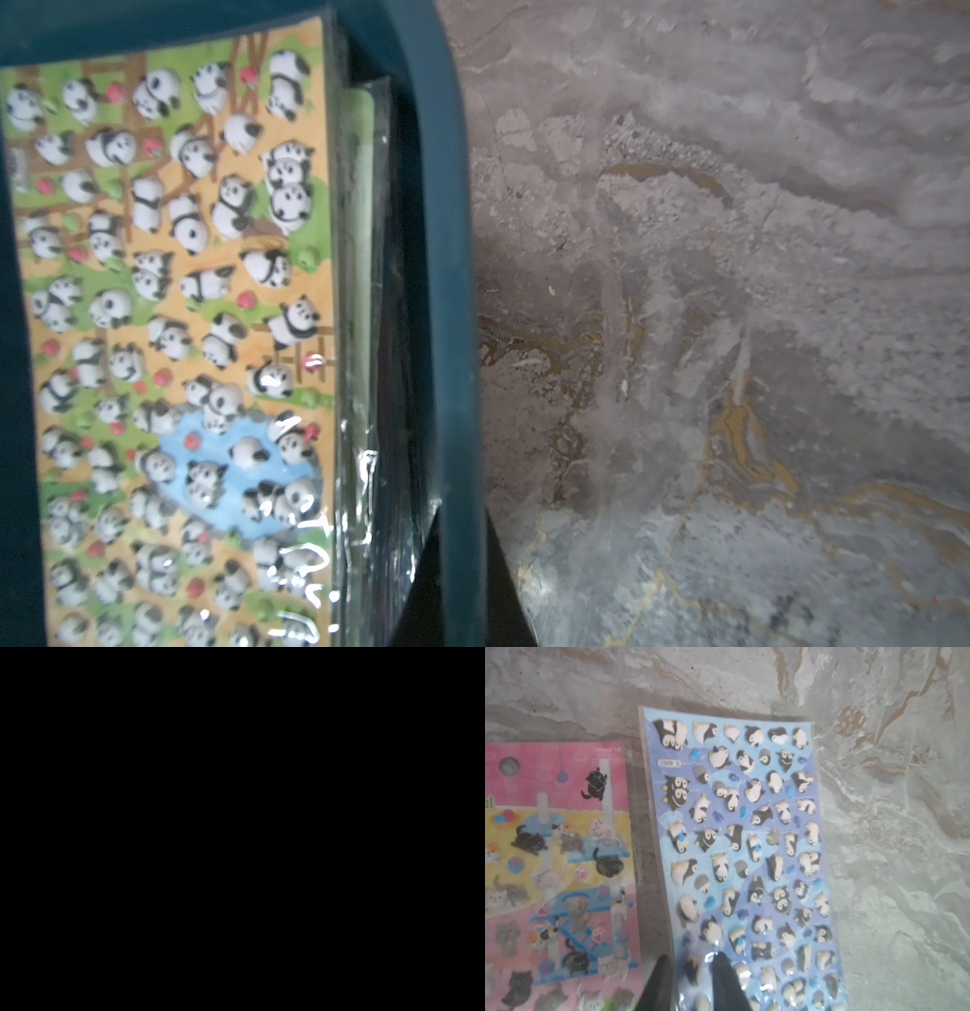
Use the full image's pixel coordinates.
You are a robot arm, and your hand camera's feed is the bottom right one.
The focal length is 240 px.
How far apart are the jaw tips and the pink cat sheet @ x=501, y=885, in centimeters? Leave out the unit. 8.2
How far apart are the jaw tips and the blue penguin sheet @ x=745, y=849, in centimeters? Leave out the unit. 5.4
